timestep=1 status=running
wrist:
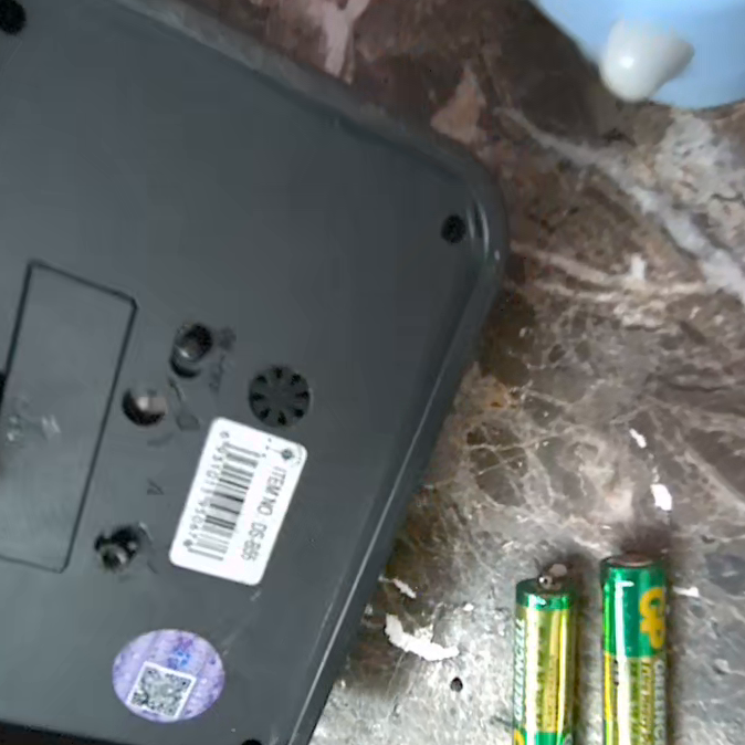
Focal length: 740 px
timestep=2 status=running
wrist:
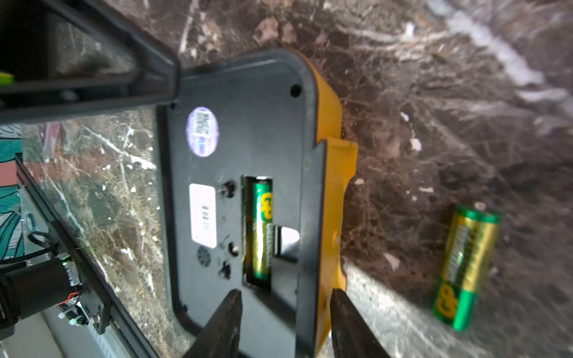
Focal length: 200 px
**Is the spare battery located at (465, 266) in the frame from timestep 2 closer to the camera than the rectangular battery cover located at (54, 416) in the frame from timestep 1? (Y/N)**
Y.

